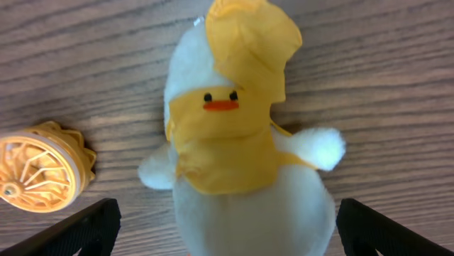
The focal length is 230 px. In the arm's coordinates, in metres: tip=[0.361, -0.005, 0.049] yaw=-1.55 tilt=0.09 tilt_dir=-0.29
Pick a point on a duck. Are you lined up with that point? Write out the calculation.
Duck: at (241, 143)
Spot straight below the gripper: (224, 211)
Gap right in the image ≈ 0.006 m
Gap up in the image ≈ 0.031 m
Image right, in the arm's axes = (cos(yaw), sin(yaw)) = (cos(-1.55), sin(-1.55)) = (0.021, -1.000)
Image up, in the arm's axes = (-sin(yaw), cos(yaw)) = (1.000, 0.021)
Move = gap right × image right + gap up × image up = 0.006 × (0.021, -1.000) + 0.031 × (1.000, 0.021) = (0.031, -0.005) m
Target = tip + move = (0.361, -0.005) + (0.031, -0.005) = (0.392, -0.010) m
Distance to move = √(0.031² + (-0.005)²) = 0.031 m
Lined up (within 0.02 m)? 0.031 ≥ 0.02, so no
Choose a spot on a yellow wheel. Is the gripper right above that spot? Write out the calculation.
Yellow wheel: at (42, 167)
Spot straight below the gripper: (224, 211)
Gap right in the image ≈ -0.100 m
Gap up in the image ≈ 0.002 m
Image right, in the arm's axes = (cos(yaw), sin(yaw)) = (cos(-1.55), sin(-1.55)) = (0.021, -1.000)
Image up, in the arm's axes = (-sin(yaw), cos(yaw)) = (1.000, 0.021)
Move = gap right × image right + gap up × image up = -0.100 × (0.021, -1.000) + 0.002 × (1.000, 0.021) = (0.000, 0.100) m
Target = tip + move = (0.361, -0.005) + (0.000, 0.100) = (0.361, 0.095) m
Distance to move = √(0.000² + 0.100²) = 0.100 m
Lined up (within 0.02 m)? 0.100 ≥ 0.02, so no
